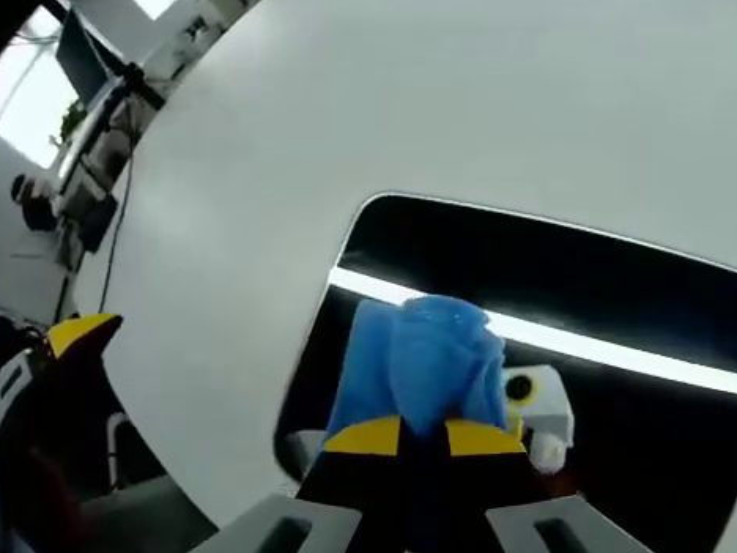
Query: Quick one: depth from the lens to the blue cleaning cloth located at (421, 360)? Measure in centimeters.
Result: 10.6
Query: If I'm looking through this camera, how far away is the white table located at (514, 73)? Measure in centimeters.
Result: 17.6
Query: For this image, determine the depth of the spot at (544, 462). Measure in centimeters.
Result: 9.9
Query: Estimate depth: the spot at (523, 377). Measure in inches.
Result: 4.6
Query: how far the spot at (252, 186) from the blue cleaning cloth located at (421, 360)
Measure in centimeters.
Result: 19.6
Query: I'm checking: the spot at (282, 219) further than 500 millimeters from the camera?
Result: no
